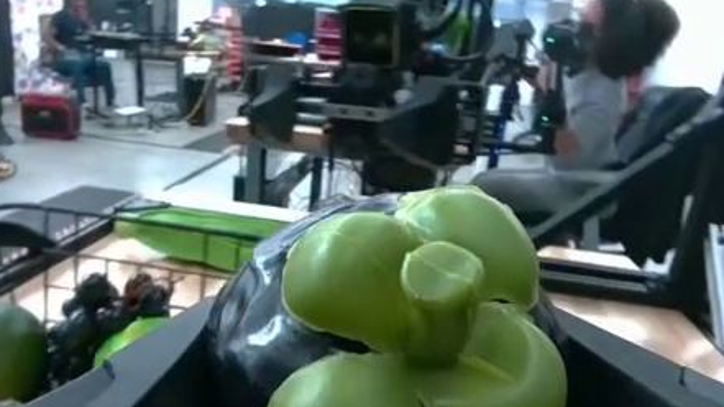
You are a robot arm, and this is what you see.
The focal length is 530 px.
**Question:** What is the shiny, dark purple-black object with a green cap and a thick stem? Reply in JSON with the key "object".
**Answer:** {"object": "mangosteen"}

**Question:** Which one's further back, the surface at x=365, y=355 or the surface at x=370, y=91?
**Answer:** the surface at x=370, y=91

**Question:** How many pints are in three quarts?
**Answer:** Six pints

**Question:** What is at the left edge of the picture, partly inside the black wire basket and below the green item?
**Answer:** There is a cluster of small, dark, round fruits that look like grapes or berries.

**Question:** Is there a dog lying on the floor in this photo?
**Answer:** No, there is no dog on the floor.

